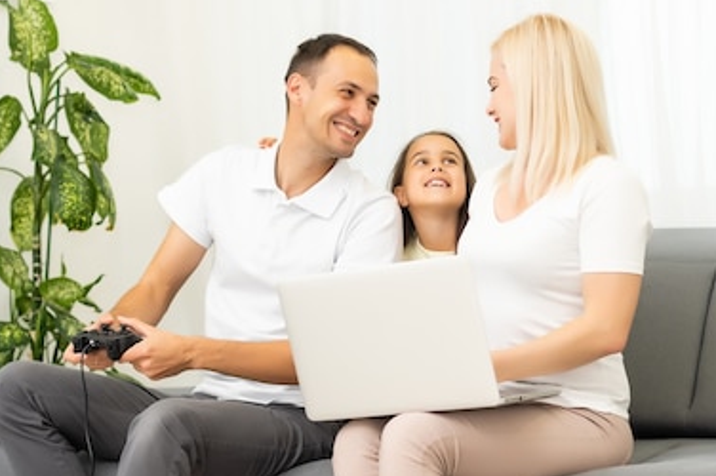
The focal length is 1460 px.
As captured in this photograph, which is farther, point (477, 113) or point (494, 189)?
point (477, 113)

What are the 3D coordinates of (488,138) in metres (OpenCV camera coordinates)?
(0.34, -0.26, 3.83)

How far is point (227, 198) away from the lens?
9.92 ft

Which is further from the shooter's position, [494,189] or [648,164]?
[648,164]

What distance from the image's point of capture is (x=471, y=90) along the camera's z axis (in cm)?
388

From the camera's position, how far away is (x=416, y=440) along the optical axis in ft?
7.21

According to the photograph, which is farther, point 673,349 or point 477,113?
point 477,113

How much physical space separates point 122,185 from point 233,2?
65cm

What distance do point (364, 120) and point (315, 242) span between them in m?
0.28

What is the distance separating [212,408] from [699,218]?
140cm

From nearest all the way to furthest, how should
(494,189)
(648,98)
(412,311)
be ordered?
(412,311) < (494,189) < (648,98)

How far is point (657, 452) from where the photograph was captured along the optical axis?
8.95 feet

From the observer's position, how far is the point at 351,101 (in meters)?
2.99

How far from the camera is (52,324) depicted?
3746mm

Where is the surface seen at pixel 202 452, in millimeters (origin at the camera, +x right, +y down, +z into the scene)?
(-265, 366, 2507)

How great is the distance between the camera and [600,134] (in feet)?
8.45

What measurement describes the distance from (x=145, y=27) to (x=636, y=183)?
243 cm

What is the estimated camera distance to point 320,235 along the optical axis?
292cm

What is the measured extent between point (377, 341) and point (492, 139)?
1.59m

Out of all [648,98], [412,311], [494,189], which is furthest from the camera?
[648,98]

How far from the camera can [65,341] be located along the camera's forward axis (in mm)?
3733

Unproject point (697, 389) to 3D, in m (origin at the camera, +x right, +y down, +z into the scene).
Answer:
(0.68, 0.30, 2.95)

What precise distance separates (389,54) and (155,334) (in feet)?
5.40
